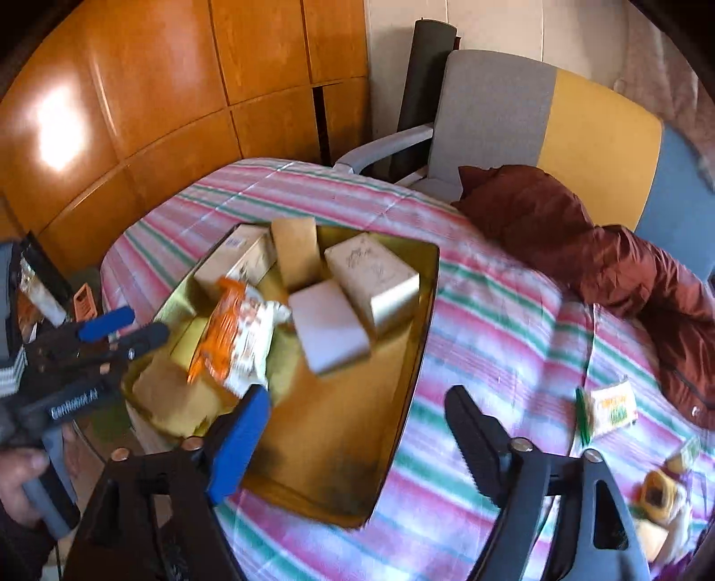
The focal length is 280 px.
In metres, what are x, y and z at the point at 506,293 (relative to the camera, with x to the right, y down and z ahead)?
(0.180, -0.024, 0.294)

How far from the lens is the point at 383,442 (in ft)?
0.69

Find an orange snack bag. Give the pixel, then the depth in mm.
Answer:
(237, 343), 215 mm

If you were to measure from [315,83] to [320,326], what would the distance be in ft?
3.70

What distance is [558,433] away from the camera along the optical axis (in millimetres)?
191

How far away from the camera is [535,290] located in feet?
0.97

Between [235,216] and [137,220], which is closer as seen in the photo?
[235,216]

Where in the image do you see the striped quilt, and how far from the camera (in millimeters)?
(491, 322), 273 millimeters

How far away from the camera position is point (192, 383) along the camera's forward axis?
0.676ft

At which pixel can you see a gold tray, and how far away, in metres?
(338, 451), 0.210 metres

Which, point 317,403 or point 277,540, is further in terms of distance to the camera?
point 317,403

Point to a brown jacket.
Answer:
(603, 249)

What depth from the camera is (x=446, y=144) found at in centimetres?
78.8

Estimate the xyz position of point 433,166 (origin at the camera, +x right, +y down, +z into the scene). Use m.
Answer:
(0.281, -0.536, 0.875)

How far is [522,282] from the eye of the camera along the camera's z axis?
305 millimetres

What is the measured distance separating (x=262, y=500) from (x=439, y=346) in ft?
0.71

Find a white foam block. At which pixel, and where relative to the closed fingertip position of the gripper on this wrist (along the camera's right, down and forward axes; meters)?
(329, 329), offset (-0.026, -0.022, 0.124)

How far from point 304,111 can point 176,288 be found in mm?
1003

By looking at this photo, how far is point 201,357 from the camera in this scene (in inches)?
8.34

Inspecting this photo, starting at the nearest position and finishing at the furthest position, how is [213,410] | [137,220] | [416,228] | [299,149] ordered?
[213,410]
[416,228]
[137,220]
[299,149]

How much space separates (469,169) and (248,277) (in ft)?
1.80

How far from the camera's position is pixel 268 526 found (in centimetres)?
16.6
